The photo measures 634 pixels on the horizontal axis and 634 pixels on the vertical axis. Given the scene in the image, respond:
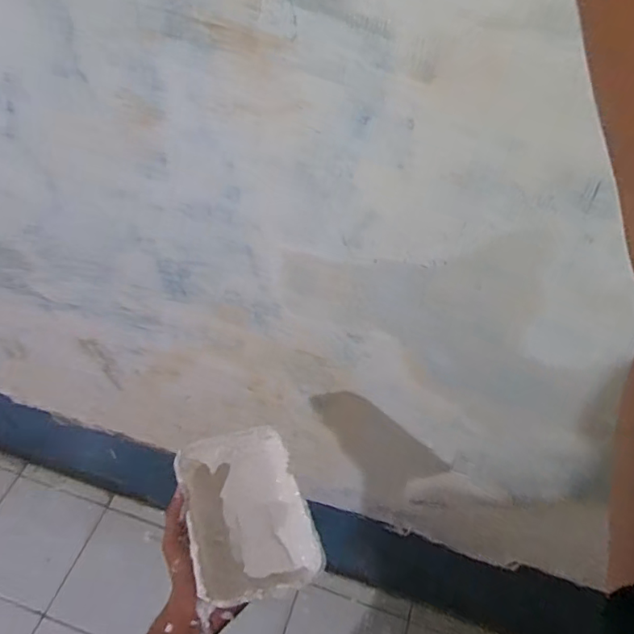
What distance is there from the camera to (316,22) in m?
0.439

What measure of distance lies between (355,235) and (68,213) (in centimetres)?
38.4

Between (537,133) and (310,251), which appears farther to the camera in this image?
(310,251)

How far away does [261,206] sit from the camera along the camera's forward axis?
604 millimetres

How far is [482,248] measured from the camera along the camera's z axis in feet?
1.798

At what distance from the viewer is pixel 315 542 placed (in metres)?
0.534

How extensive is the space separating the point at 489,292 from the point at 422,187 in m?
0.139

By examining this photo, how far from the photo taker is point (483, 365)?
2.209 ft

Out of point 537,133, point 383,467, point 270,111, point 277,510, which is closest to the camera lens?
point 537,133

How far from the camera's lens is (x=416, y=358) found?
69.0cm

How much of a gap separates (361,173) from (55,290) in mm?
592

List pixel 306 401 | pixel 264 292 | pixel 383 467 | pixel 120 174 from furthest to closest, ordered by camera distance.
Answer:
pixel 383 467 → pixel 306 401 → pixel 264 292 → pixel 120 174

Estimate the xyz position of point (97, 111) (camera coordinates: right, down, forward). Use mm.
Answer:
(-228, -213, 569)

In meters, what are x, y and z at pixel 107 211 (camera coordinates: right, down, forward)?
(-0.261, -0.131, 0.685)

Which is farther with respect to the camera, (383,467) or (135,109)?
(383,467)

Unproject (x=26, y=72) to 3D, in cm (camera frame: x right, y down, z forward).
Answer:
(-30.0, -25.2, 56.6)

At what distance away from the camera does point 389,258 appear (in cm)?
59.9

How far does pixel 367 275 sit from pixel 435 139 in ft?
0.613

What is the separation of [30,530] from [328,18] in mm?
1746

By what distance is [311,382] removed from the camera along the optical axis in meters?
0.827

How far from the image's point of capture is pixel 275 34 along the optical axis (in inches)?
17.92

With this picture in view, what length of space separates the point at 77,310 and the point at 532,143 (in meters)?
0.722

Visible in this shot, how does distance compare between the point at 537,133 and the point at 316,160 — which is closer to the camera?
the point at 537,133
